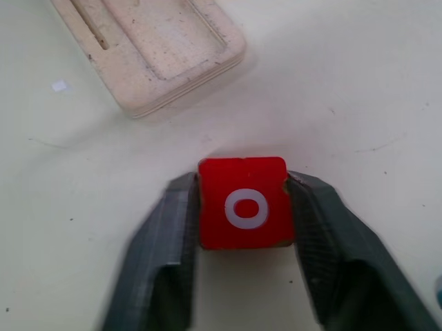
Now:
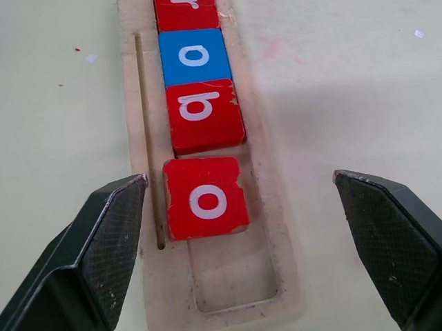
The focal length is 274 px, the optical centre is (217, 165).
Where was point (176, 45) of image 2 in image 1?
out of view
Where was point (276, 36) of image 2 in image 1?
out of view
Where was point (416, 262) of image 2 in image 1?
on the gripper
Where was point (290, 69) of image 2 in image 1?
out of view
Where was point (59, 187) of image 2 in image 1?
out of view
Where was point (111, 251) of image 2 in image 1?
on the gripper
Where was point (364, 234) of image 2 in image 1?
on the gripper
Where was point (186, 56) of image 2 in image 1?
out of view
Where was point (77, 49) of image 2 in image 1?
out of view
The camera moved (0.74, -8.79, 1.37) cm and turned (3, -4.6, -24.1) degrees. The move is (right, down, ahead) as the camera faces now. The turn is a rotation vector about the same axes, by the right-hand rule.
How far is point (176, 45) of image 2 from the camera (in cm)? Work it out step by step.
Match in image 1: out of view, so can't triangulate
Depth by eye: about 12.6 cm
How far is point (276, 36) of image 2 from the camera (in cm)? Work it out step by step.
Match in image 1: out of view, so can't triangulate
Depth by eye: about 14.0 cm
